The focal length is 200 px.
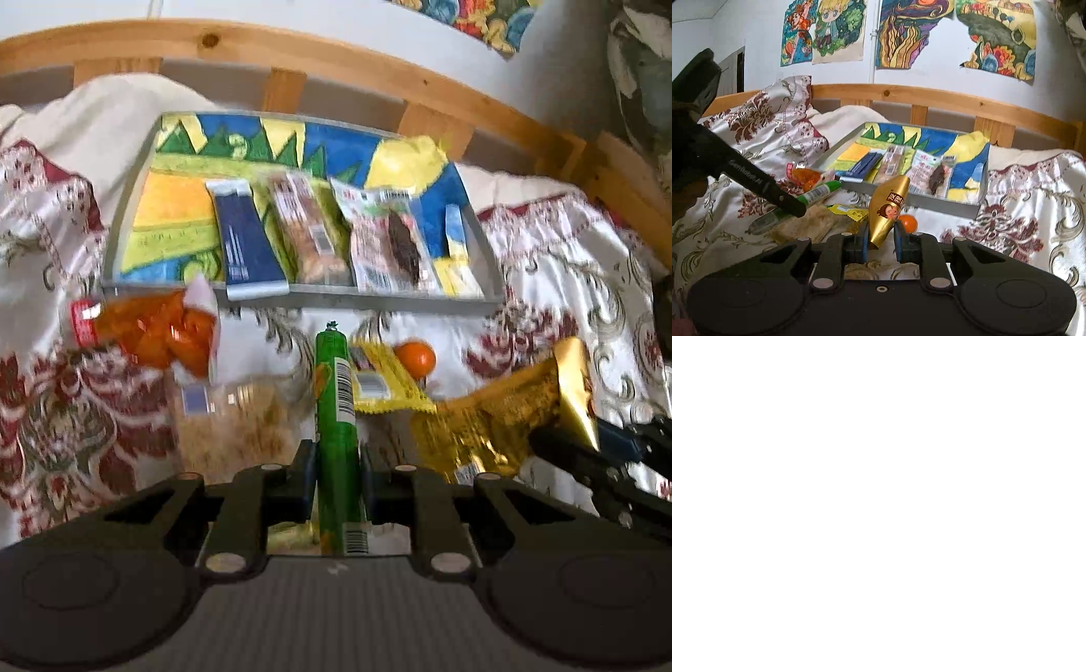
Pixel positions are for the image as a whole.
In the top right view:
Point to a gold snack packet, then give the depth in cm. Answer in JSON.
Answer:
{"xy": [889, 210], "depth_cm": 13.6}

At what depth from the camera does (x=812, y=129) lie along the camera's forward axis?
1.704 feet

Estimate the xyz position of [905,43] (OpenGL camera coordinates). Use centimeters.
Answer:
(8.4, 40.5, -55.1)

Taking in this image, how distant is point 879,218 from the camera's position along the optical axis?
133 millimetres

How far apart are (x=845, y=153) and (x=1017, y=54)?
1.891ft

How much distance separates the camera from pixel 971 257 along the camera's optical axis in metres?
0.068

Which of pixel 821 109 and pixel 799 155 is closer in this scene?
pixel 799 155

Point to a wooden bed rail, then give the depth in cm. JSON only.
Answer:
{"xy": [933, 98], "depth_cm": 51.5}

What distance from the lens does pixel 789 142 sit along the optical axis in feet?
1.585

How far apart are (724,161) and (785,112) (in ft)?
1.713

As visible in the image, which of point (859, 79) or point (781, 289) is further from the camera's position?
point (859, 79)

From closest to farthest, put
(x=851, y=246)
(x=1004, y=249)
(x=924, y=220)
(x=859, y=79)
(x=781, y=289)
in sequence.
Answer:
(x=781, y=289)
(x=851, y=246)
(x=1004, y=249)
(x=924, y=220)
(x=859, y=79)

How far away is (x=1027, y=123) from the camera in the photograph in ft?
1.343

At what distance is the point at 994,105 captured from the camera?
0.441 metres

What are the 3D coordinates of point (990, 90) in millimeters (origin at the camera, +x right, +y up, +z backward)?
(323, 232, -487)

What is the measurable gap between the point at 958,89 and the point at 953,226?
43.3 cm

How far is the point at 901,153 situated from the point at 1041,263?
0.329 meters

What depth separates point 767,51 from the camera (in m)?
0.845

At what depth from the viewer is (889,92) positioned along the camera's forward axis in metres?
0.571
